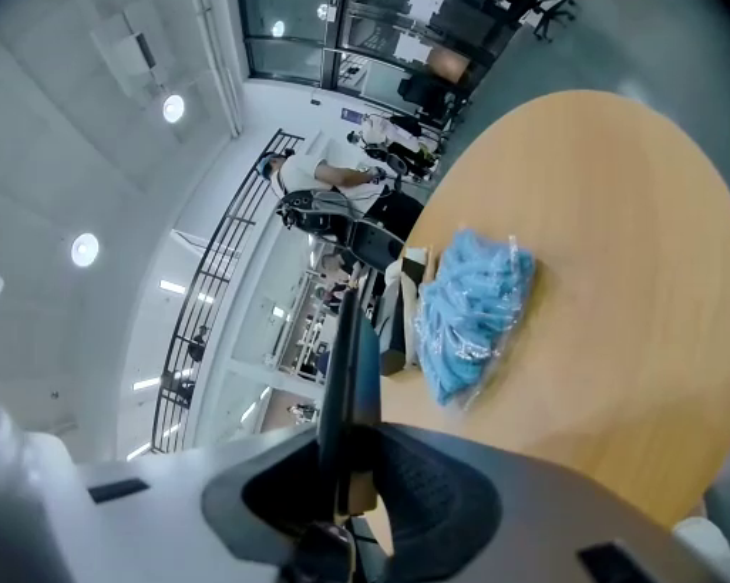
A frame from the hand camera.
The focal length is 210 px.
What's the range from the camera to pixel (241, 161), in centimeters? Roughly 391.0 cm.
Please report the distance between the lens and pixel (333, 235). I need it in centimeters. Roughly 128.2 cm.
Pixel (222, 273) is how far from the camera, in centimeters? Roughly 344.0 cm.
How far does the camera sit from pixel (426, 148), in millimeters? Roughly 3594 mm.
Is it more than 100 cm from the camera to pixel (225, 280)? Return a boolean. True
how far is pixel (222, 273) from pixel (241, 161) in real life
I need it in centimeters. Roughly 254.8 cm.
